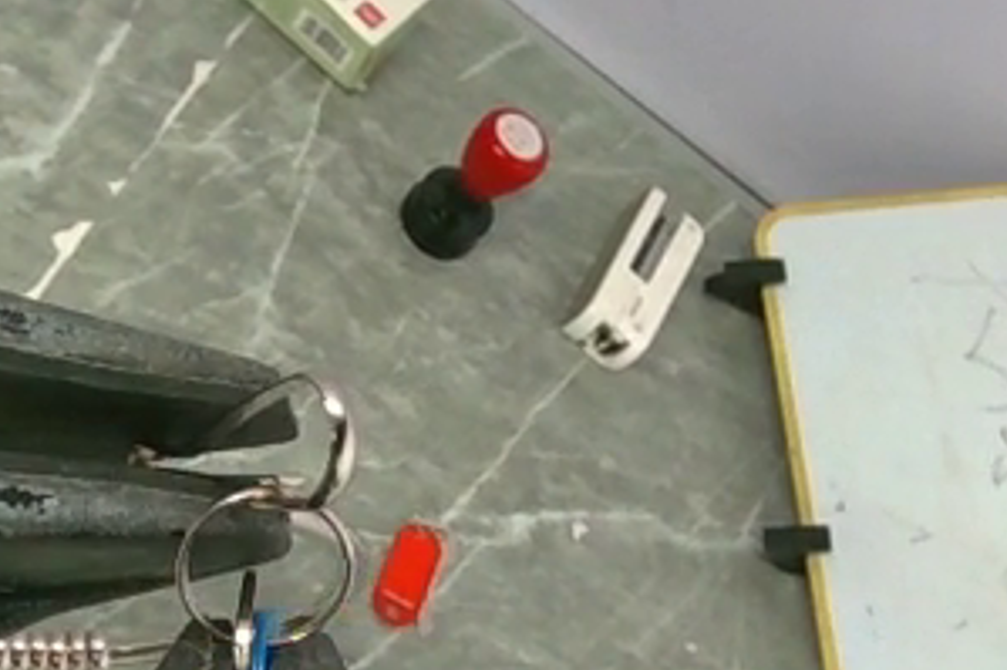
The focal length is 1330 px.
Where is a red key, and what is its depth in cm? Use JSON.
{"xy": [415, 553], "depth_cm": 56.4}
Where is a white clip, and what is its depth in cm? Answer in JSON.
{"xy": [618, 318], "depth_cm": 63.5}
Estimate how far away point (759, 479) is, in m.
0.675
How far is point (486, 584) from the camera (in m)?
0.581
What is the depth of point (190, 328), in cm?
56.1
